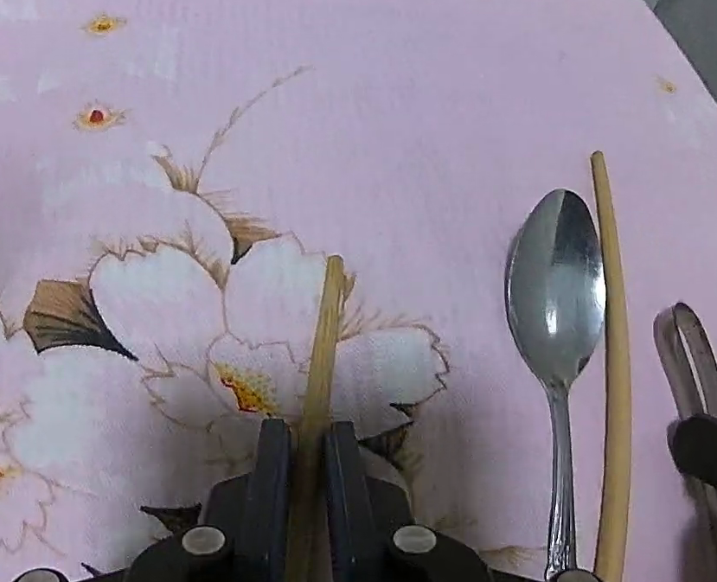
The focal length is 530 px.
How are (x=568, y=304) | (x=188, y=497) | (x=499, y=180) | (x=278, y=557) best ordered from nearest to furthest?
(x=278, y=557)
(x=188, y=497)
(x=568, y=304)
(x=499, y=180)

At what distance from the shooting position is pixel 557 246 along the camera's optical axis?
14.4 centimetres

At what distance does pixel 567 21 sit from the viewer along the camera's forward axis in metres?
0.237

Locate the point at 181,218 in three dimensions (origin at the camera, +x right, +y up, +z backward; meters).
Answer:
(-0.049, 0.021, -0.142)

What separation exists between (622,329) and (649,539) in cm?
6.6

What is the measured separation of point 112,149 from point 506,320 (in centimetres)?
12.9

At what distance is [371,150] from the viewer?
0.166 meters

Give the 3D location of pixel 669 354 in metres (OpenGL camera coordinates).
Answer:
(0.105, -0.021, -0.156)

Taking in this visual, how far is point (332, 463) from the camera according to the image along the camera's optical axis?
0.105m

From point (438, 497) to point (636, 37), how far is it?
27.6cm

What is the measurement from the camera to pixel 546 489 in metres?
0.131

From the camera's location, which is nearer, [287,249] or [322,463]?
[322,463]

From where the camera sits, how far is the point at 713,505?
0.129m

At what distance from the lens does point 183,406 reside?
122 millimetres

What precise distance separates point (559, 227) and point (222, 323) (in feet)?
0.321

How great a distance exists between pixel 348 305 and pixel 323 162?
48mm

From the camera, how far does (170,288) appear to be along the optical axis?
13.4 centimetres

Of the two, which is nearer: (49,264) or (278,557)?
(278,557)

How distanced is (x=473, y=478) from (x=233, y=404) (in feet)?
0.209

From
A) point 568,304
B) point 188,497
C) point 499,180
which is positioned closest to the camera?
point 188,497

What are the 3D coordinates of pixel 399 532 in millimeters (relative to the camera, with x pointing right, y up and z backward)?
(7, -39, -80)

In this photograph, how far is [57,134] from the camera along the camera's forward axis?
0.145m

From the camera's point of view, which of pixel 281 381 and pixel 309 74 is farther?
pixel 309 74
